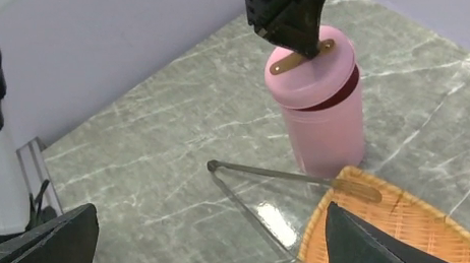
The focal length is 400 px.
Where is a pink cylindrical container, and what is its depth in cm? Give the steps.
Location: (318, 94)
Endpoints: (284, 119), (360, 89)
Size in pixels = √((360 − 284)² + (119 − 89)²) = 82 px
Real size ≈ 9.6 cm
Depth = focal length × real size / size in pixels = 400 × 9.6 / 82 = 46.8 cm
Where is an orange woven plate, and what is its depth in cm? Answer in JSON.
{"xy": [404, 216], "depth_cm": 50.7}
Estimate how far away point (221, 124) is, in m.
0.71
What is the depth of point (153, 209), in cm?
65.8
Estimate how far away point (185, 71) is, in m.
0.82
